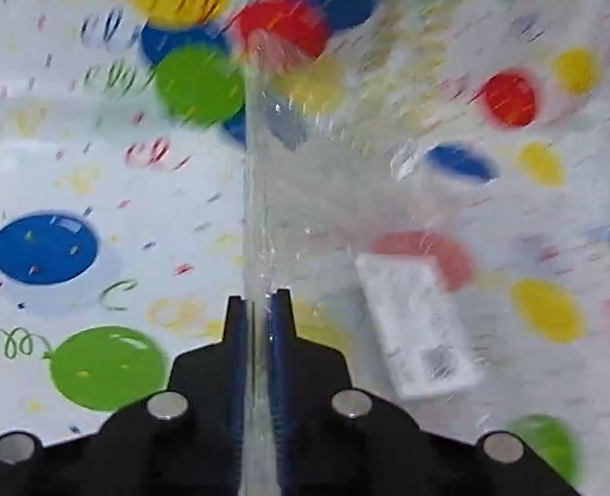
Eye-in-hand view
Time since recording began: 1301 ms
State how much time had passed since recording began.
1301 ms had passed since recording began.
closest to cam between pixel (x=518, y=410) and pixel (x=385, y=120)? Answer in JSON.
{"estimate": "pixel (x=518, y=410)"}
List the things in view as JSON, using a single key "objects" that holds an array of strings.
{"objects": ["black two-fingered gripper", "clear plastic bag or sheet", "white label", "white balloon-print cover"]}
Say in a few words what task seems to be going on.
Gripping and handling clear plastic packaging
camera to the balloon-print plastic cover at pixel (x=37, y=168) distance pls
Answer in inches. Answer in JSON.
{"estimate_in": 8.6}
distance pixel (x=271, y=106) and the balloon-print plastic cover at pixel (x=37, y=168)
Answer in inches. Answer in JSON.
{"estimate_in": 5.2}
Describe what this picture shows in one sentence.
A black two-fingered gripper holds the edge of a clear plastic bag or sheet with a white label on it, above a white surface printed with colourful balloons, streamers and confetti.
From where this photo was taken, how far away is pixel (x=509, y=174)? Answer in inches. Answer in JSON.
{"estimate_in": 11.9}
